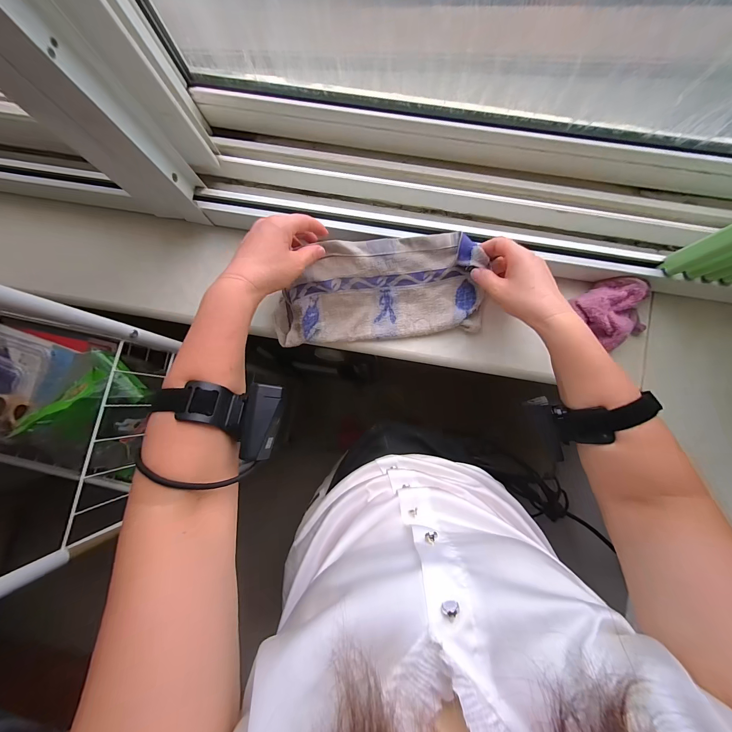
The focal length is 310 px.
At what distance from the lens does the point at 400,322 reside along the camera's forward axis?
45.0 centimetres

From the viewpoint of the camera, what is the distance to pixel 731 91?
30.6 centimetres

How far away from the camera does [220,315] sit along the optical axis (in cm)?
29.1

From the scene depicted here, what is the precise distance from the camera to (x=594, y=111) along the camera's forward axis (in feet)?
1.159

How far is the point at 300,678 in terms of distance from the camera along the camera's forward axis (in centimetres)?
16.0

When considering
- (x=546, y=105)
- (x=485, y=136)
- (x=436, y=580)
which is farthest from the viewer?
(x=485, y=136)

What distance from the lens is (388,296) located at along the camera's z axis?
449 millimetres

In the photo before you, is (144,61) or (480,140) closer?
(144,61)

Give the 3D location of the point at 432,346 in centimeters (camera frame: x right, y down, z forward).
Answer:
(9.6, -2.9, 45.5)

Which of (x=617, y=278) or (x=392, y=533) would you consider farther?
(x=617, y=278)

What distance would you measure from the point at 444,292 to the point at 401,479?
0.262 meters

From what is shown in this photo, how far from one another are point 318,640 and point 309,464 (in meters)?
1.102

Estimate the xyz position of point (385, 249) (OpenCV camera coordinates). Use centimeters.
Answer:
(2.7, -15.5, 41.7)

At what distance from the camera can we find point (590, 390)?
0.314 meters

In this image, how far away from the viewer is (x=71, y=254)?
0.518m

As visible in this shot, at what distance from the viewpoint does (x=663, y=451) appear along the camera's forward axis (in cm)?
28.7

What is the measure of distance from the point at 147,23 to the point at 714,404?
34.04 inches

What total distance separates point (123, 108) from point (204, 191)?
0.406 ft

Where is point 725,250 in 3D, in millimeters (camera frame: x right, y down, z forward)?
(402, -129, 349)

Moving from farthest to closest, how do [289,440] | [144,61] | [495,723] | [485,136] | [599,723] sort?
[289,440] > [485,136] > [144,61] > [495,723] > [599,723]

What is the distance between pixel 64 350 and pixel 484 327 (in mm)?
661

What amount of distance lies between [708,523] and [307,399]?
1115 millimetres

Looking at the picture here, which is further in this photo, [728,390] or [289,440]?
[289,440]
